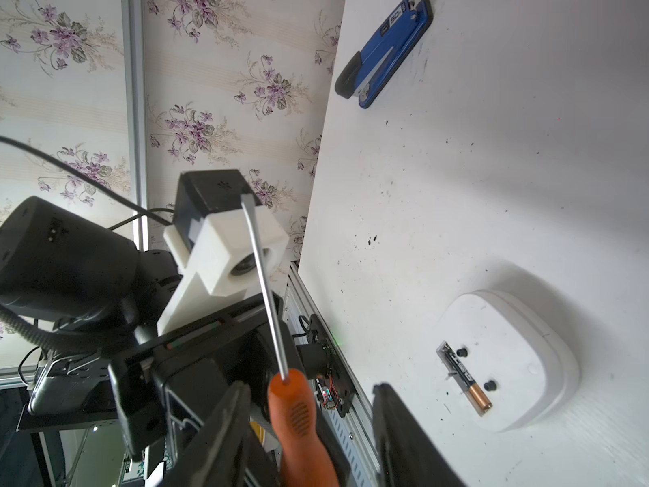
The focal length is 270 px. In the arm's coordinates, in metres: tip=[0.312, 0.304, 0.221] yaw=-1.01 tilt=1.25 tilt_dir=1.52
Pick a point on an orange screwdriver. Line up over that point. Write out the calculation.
Orange screwdriver: pixel (298, 422)
Spot straight below the gripper: (619, 343)
Error right in the picture ≈ -0.013 m
Error up in the picture ≈ -0.013 m
Picture right, in the arm's axes = (cos(yaw), sin(yaw)) = (cos(-1.01), sin(-1.01)) = (0.532, -0.847)
Picture up, in the arm's axes = (-sin(yaw), cos(yaw)) = (0.847, 0.532)
Move = error right * picture right + error up * picture up = -0.013 * (0.532, -0.847) + (-0.013) * (0.847, 0.532) = (-0.018, 0.004) m
Target = tip + move = (0.312, 0.304) + (-0.018, 0.004) = (0.294, 0.308) m
Length of the move = sqrt((-0.018)^2 + 0.004^2) = 0.018 m
Lined up before the move (within 0.02 m)? 0.018 < 0.02, so yes
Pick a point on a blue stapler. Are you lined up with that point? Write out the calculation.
Blue stapler: pixel (386, 50)
Spot straight below the gripper: (619, 343)
Error right in the picture ≈ -0.180 m
Error up in the picture ≈ 0.321 m
Picture right, in the arm's axes = (cos(yaw), sin(yaw)) = (cos(-1.01), sin(-1.01)) = (0.532, -0.847)
Picture up, in the arm's axes = (-sin(yaw), cos(yaw)) = (0.847, 0.532)
Move = error right * picture right + error up * picture up = -0.180 * (0.532, -0.847) + 0.321 * (0.847, 0.532) = (0.176, 0.323) m
Target = tip + move = (0.312, 0.304) + (0.176, 0.323) = (0.488, 0.627) m
Length of the move = sqrt(0.176^2 + 0.323^2) = 0.368 m
Lined up (within 0.02 m)? 0.368 >= 0.02, so no
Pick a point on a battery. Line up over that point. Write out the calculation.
Battery: pixel (466, 379)
Spot straight below the gripper: (619, 343)
Error right in the picture ≈ -0.084 m
Error up in the picture ≈ -0.043 m
Picture right, in the arm's axes = (cos(yaw), sin(yaw)) = (cos(-1.01), sin(-1.01)) = (0.532, -0.847)
Picture up, in the arm's axes = (-sin(yaw), cos(yaw)) = (0.847, 0.532)
Move = error right * picture right + error up * picture up = -0.084 * (0.532, -0.847) + (-0.043) * (0.847, 0.532) = (-0.081, 0.048) m
Target = tip + move = (0.312, 0.304) + (-0.081, 0.048) = (0.231, 0.352) m
Length of the move = sqrt((-0.081)^2 + 0.048^2) = 0.094 m
Lined up before the move (within 0.02 m)? 0.094 >= 0.02, so no
